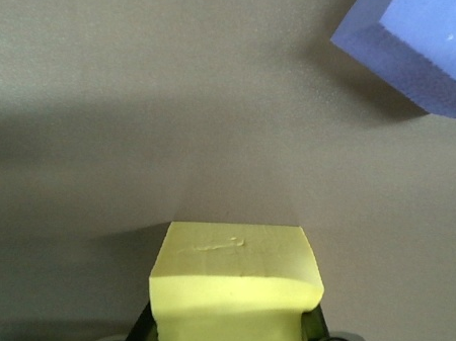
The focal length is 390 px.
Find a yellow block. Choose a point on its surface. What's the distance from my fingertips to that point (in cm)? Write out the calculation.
Where the fingertips would meet: pixel (233, 311), depth ~ 16.4 cm
Yellow block: pixel (233, 287), depth ~ 13.3 cm
Forward = object depth - fingertip depth = 13.3 - 16.4 = -3.1 cm
Right of the fingertips ~ 0.2 cm
Down from the fingertips ~ -1.9 cm
Straight-line distance = sqrt(forward**2 + right**2 + down**2) = sqrt((-3.1)**2 + 0.2**2 + (-1.9)**2) = 3.6 cm
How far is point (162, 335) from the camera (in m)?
0.133
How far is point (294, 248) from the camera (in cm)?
16.4
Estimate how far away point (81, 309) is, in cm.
19.1
